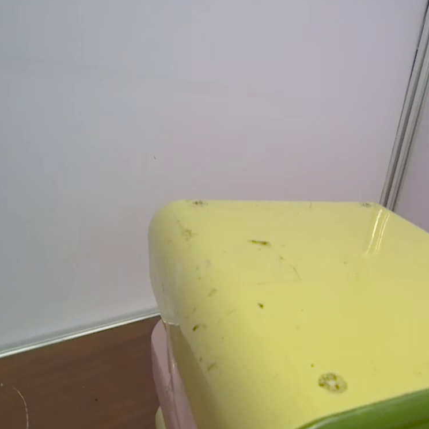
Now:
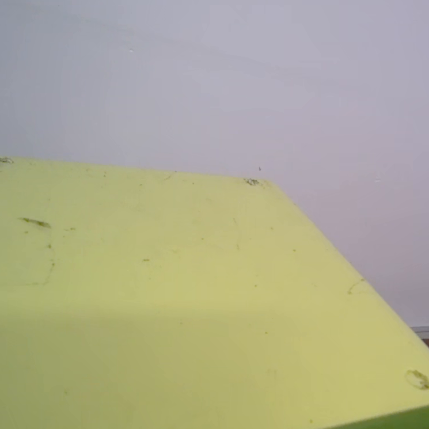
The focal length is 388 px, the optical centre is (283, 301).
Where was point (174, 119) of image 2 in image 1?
[77, 125]
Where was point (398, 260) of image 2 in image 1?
hidden
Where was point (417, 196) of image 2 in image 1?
[272, 158]
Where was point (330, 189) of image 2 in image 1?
[208, 162]
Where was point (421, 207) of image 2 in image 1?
[277, 165]
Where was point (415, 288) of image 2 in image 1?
hidden
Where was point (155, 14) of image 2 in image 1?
[48, 45]
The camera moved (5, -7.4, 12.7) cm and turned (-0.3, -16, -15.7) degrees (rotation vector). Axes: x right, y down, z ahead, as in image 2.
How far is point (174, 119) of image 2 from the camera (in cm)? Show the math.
Same point in image 1: (77, 125)
Lens distortion: small, but non-square pixels can throw off triangulation
Depth ≈ 33.6 cm
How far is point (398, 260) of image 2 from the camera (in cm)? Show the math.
Same point in image 1: hidden, so can't triangulate
Depth ≈ 51.4 cm
